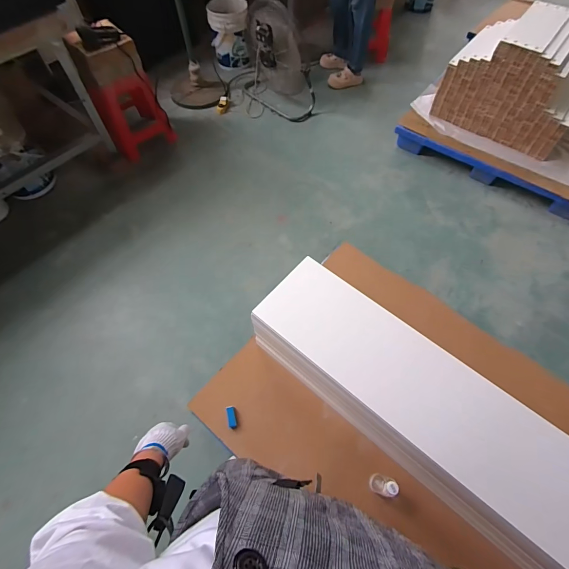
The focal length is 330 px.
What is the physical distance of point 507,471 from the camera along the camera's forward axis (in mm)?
910

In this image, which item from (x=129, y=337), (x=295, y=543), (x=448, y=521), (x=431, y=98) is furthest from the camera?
(x=431, y=98)

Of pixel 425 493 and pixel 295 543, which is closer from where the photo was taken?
pixel 295 543

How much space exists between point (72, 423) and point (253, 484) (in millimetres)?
1383

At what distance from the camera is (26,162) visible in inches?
68.43

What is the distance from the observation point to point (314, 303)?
1.123m

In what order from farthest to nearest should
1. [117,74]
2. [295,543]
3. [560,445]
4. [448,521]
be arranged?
[117,74] > [448,521] > [560,445] > [295,543]

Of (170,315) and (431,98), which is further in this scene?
(431,98)

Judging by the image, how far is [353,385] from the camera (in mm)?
1111

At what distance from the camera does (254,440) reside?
1.150 meters

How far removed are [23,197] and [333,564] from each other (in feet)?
7.274

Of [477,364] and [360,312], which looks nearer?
[360,312]

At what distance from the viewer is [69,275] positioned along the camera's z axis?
5.369 feet

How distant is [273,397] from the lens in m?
1.216

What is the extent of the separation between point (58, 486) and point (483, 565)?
1.513 m

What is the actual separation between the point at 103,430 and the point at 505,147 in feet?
8.755

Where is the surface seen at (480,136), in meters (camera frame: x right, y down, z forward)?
(1.257, -0.950, 2.097)

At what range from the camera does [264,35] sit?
2.060 m

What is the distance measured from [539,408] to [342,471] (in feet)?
2.649

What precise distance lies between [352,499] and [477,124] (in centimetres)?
222.8

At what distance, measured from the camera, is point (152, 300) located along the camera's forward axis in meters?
1.560

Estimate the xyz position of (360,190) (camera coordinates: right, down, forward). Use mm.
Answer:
(479, -592, 2048)

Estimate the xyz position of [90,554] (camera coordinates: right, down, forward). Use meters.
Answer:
(-0.167, 0.233, 0.282)
